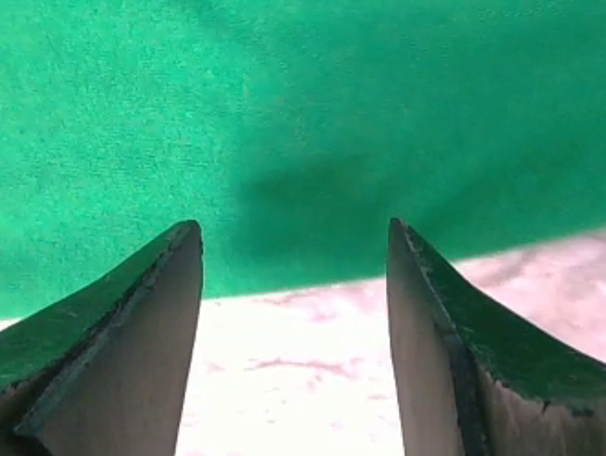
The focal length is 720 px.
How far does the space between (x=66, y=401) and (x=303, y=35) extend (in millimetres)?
96

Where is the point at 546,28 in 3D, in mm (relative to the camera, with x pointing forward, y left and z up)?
(142, -49, 40)

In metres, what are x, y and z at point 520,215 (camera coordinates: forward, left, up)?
(0.163, -0.049, 0.003)

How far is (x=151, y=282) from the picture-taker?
111 mm

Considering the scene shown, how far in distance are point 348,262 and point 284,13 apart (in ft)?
0.20

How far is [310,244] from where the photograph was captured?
0.17 metres

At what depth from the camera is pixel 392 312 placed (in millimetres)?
140

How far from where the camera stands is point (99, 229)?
0.588 feet

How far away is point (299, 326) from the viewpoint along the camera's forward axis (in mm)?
186

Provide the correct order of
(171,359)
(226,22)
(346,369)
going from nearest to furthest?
(171,359) → (226,22) → (346,369)

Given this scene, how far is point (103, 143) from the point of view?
0.549 ft

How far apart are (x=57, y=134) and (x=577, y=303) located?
0.13 metres

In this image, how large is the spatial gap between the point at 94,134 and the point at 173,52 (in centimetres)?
2.9

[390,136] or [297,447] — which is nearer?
[390,136]

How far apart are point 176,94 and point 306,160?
33 mm

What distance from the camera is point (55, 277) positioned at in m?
0.19

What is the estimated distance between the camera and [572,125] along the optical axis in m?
0.15

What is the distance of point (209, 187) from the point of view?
6.67 inches

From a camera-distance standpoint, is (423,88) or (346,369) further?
(346,369)

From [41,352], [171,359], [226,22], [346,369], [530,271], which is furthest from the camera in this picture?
[346,369]

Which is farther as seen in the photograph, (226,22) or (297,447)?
(297,447)

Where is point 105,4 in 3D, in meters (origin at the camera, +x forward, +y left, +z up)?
(0.150, 0.042, 0.048)

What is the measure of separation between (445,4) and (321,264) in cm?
6.8
